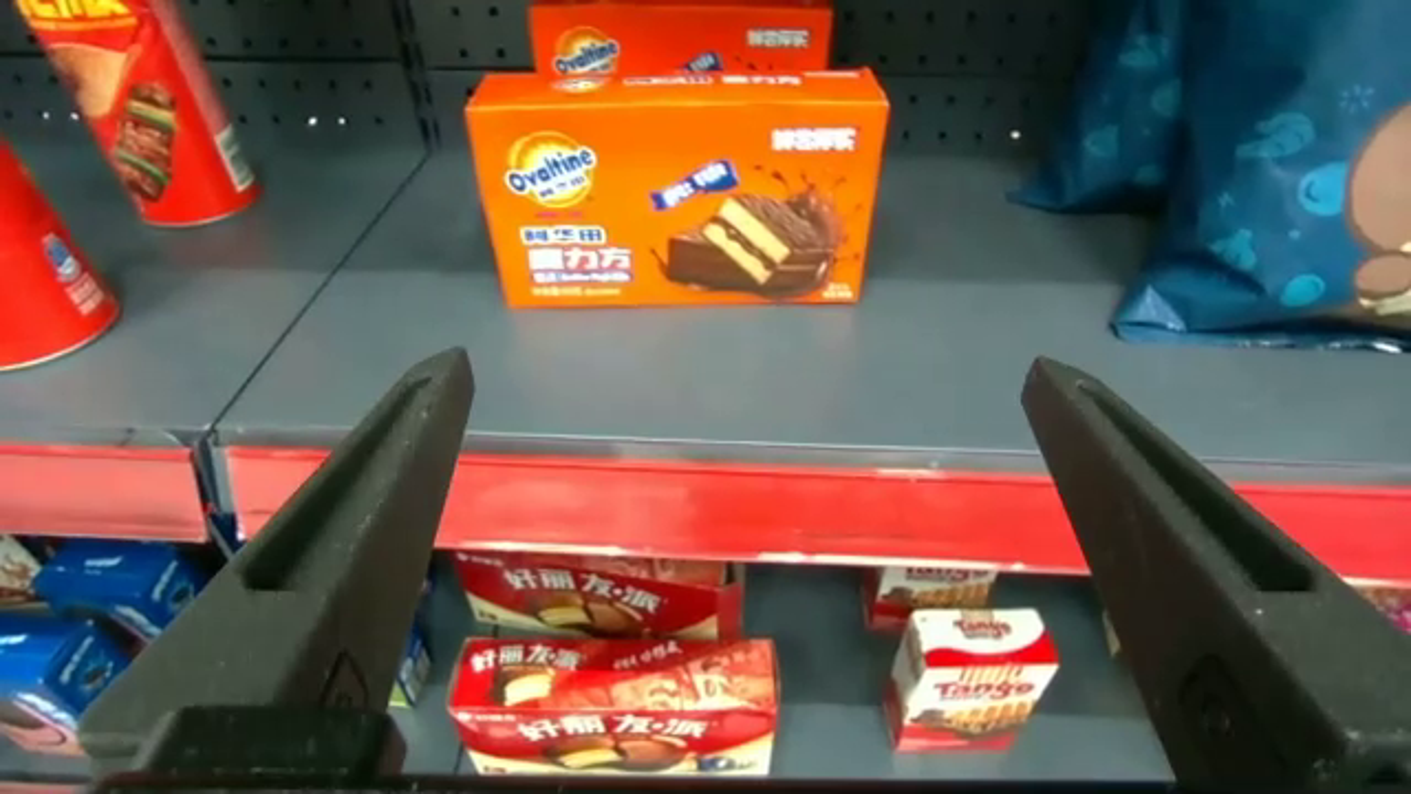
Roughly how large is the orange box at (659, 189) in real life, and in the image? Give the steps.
True size ≈ 18.2 cm
Edges: (482, 191), (877, 187)
Apparent size = sqrt((877 - 482)^2 + (191 - 187)^2) = 395 px
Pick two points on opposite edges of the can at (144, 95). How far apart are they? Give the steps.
True size ≈ 6.7 cm
Edges: (91, 127), (201, 62)
Apparent size = sqrt((201 - 91)^2 + (127 - 62)^2) = 128 px
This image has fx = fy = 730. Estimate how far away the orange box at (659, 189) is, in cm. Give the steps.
Depth = focal length * true size / apparent size = 730 * 18.2 / 395 = 33.6 cm
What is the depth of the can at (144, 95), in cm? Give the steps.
Depth = focal length * true size / apparent size = 730 * 6.7 / 128 = 38.2 cm
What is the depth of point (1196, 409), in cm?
30.9
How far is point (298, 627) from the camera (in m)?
0.07
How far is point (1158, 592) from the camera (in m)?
0.09
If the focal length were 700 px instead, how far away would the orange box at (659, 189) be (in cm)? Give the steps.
Depth = focal length * true size / apparent size = 700 * 18.2 / 395 = 32.3 cm
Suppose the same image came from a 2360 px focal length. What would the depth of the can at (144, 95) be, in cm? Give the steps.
Depth = focal length * true size / apparent size = 2360 * 6.7 / 128 = 123.5 cm
